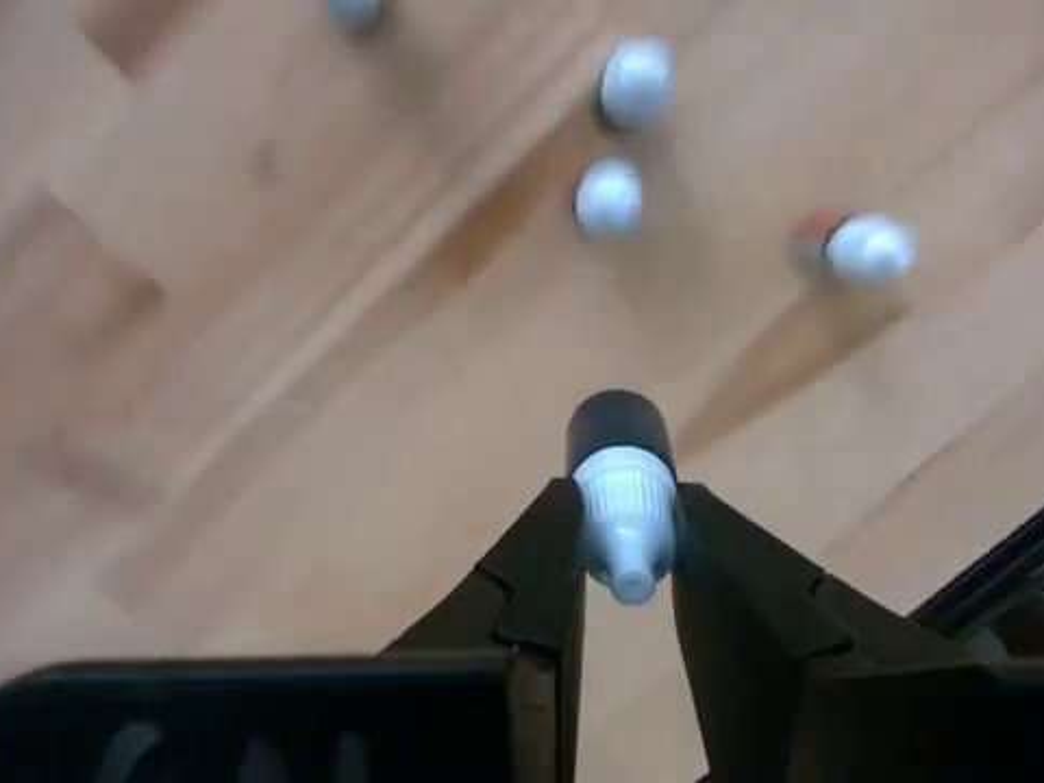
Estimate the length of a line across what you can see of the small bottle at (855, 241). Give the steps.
True span ~ 2.0 cm
Endpoints: (854, 283), (857, 214)
Span in pixels = sqrt((857 - 854)**2 + (283 - 214)**2) = 69 px
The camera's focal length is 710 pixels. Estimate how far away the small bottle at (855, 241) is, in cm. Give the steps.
Depth = focal length * true span / span in pixels = 710 * 2.0 / 69 = 20.6 cm
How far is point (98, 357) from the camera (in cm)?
22.2
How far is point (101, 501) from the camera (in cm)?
23.7
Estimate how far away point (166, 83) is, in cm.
20.0
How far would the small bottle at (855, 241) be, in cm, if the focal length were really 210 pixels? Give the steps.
Depth = focal length * true span / span in pixels = 210 * 2.0 / 69 = 6.1 cm
